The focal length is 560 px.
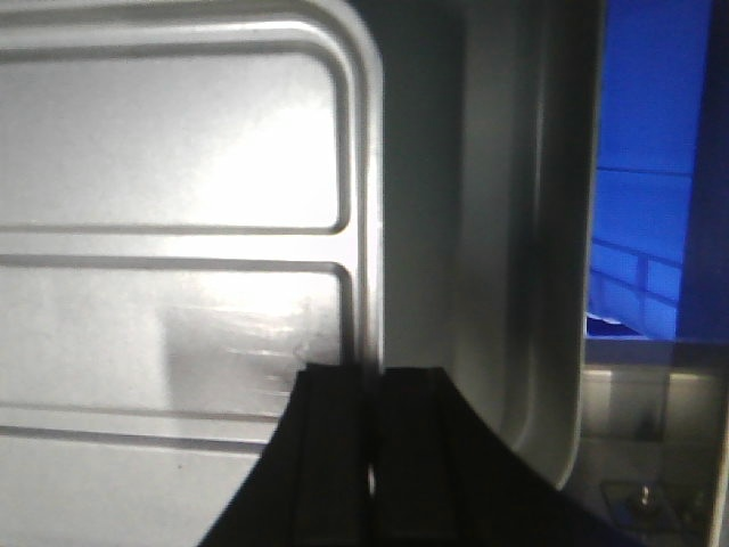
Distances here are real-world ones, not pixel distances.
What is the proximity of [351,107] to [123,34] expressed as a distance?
0.05m

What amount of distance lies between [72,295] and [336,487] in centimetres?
8.1

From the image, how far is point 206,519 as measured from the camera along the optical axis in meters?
0.14

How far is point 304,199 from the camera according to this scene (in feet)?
0.38

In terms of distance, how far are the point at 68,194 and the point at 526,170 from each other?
14.6 centimetres

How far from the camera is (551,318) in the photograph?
0.691 feet

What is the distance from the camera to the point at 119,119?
0.375 feet

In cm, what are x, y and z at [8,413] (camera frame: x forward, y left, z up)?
(13.6, 8.5, -3.8)

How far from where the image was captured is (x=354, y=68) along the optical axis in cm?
11.6

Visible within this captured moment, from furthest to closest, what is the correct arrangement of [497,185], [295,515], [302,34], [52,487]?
[497,185], [52,487], [302,34], [295,515]

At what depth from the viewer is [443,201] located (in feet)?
0.59

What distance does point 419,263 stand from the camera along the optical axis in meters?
0.18

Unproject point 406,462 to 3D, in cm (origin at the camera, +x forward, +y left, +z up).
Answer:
(8.6, -0.6, -3.2)

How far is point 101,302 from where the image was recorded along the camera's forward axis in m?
0.13

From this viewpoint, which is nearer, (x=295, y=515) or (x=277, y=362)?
(x=295, y=515)

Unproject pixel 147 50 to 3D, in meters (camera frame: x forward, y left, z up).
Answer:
(0.112, 0.043, 0.040)

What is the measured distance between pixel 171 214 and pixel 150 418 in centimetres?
5.0

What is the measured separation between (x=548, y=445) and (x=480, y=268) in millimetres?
75

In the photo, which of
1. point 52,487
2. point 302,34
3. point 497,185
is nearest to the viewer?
point 302,34

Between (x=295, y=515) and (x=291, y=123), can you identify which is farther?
(x=291, y=123)

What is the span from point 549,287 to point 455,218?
1.97 inches

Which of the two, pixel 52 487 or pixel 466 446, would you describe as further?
pixel 52 487

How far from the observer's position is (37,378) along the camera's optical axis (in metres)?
0.13
